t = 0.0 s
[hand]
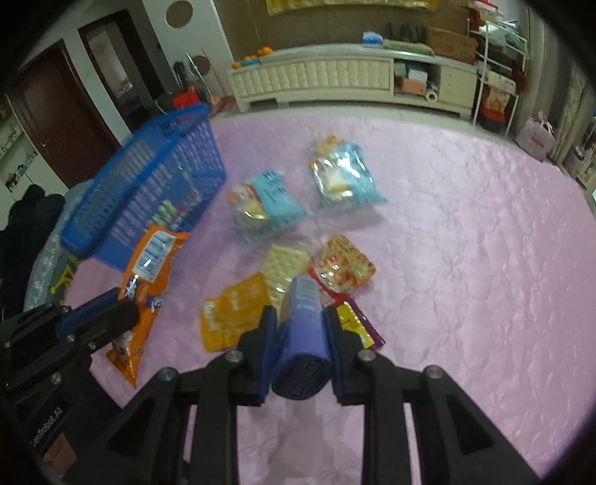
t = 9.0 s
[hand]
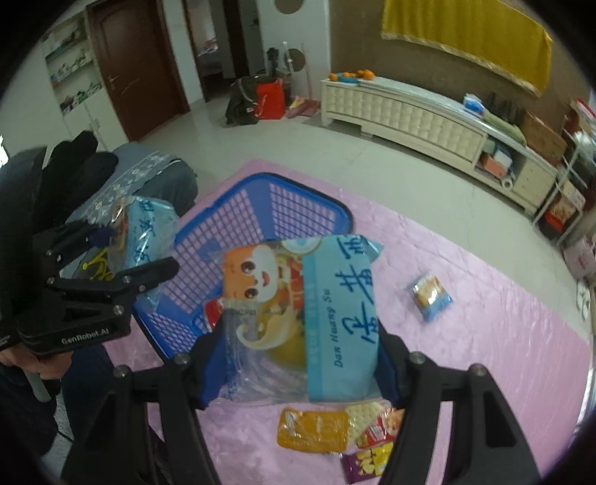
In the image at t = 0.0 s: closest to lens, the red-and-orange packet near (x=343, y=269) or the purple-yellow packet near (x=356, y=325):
the purple-yellow packet
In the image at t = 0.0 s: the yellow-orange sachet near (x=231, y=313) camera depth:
22.3 cm
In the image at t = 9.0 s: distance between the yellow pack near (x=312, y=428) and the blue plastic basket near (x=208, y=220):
30.3 cm
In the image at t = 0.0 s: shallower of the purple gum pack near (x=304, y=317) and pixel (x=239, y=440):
the purple gum pack near (x=304, y=317)
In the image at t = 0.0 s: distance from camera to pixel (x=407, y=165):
29.3 cm
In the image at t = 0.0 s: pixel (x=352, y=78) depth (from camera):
112.3 cm
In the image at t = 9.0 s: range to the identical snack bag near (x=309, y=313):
8.8 cm
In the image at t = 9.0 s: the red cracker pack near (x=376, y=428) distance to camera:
20.9 cm
